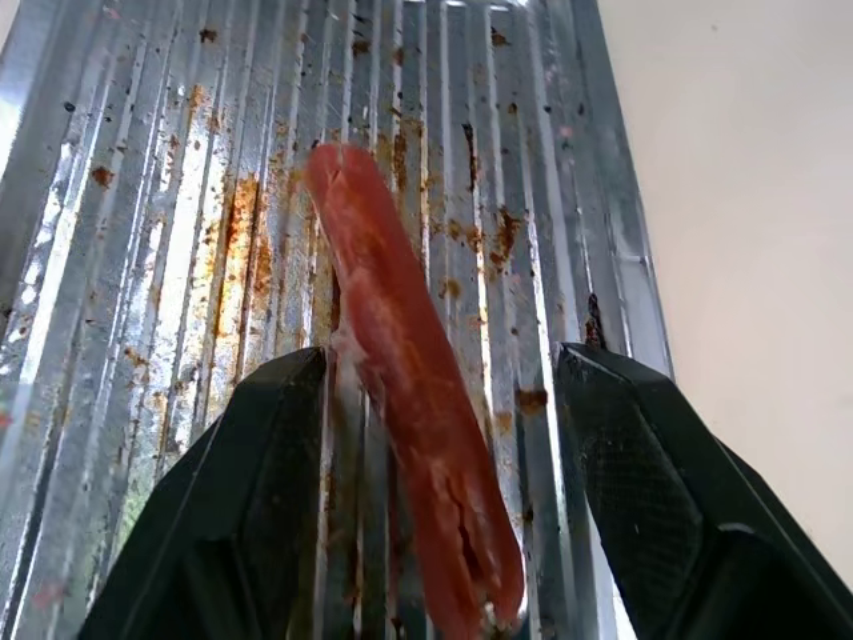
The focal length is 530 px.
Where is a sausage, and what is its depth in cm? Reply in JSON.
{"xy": [467, 546], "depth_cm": 8.5}
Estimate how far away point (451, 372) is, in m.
0.096
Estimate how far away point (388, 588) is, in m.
0.096
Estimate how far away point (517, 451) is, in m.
0.106
